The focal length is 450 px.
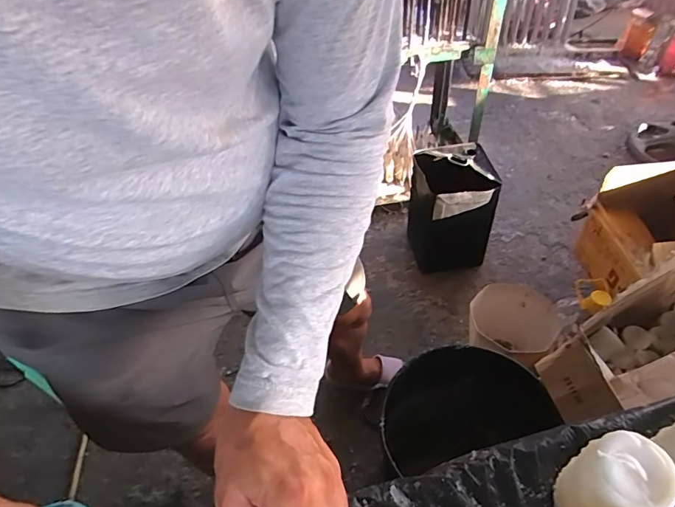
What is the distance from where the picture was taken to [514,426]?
79.5 centimetres

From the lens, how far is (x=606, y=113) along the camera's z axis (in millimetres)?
1899

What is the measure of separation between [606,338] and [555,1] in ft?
6.024

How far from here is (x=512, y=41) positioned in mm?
2113

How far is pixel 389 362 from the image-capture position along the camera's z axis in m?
1.195

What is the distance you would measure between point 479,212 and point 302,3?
4.049ft

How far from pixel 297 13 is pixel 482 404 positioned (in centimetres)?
78.8

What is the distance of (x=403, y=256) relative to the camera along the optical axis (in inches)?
58.86

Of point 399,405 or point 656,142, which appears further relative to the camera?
point 656,142

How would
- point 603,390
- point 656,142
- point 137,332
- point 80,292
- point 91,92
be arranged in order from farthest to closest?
point 656,142 → point 603,390 → point 137,332 → point 80,292 → point 91,92

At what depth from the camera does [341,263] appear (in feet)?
1.195

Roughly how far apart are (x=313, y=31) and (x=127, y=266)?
0.703ft

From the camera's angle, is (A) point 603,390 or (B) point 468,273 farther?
(B) point 468,273

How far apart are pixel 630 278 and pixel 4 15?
1174 millimetres

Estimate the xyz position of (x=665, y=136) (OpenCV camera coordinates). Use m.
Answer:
(1.249, -0.444, 1.632)

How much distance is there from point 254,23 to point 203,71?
4.2 centimetres

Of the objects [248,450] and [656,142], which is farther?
[656,142]

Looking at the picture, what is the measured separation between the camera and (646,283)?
81.4 cm

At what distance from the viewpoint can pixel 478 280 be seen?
1.416 metres

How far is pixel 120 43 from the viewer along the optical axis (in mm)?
204

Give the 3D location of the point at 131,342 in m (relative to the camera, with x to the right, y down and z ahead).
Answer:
(-0.209, 0.091, 0.470)

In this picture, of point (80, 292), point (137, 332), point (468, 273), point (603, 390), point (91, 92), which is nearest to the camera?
point (91, 92)

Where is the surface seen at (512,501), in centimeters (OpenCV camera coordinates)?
(16.4, 23.2, 40.1)
